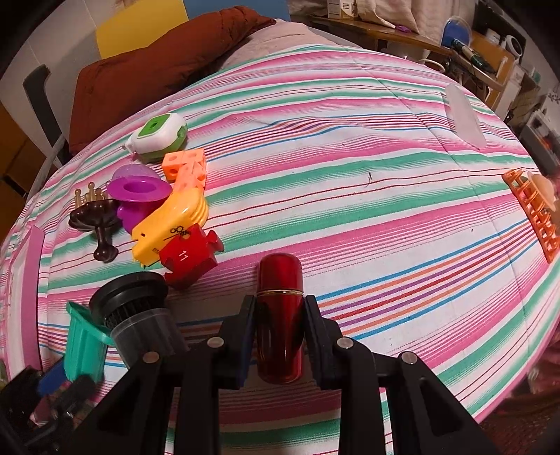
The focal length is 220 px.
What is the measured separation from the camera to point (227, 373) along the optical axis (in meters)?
0.064

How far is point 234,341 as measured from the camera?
0.256 ft

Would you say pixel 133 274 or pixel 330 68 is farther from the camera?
pixel 330 68

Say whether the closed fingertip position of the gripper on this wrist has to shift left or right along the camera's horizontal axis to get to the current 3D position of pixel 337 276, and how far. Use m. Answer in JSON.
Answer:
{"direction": "right", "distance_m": 0.036}

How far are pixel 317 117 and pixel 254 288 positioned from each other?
0.189 meters

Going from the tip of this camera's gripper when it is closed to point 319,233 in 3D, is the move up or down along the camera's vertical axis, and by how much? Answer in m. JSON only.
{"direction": "up", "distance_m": 0.044}

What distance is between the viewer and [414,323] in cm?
11.2

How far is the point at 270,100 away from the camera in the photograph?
8.93 inches

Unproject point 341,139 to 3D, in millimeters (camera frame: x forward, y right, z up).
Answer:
(186, 61, 103)

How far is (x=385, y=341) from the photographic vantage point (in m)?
0.111

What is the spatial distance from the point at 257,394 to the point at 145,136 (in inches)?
9.70

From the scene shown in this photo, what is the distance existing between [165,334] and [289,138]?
7.57 inches

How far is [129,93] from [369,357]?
56.3 centimetres

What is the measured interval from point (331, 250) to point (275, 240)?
39 mm

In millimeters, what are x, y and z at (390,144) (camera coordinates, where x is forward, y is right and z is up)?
(178, 112, 100)

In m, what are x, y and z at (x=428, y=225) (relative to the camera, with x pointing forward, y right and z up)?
(0.140, 0.118, 0.015)

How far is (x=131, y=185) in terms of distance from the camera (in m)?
0.141

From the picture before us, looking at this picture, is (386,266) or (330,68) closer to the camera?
(386,266)

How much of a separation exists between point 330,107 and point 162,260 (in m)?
0.235

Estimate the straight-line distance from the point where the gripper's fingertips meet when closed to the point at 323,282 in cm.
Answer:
3.0

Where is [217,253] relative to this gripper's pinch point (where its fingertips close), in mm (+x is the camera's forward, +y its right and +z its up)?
(21, -45, 30)

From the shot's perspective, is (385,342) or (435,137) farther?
(435,137)

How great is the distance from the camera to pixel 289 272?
0.114 metres

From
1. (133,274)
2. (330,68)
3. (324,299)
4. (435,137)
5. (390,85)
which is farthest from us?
(330,68)

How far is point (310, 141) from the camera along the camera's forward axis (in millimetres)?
188

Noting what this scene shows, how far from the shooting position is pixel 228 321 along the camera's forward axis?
92 mm

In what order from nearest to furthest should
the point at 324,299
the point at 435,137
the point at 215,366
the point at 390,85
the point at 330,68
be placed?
the point at 215,366 → the point at 324,299 → the point at 435,137 → the point at 390,85 → the point at 330,68
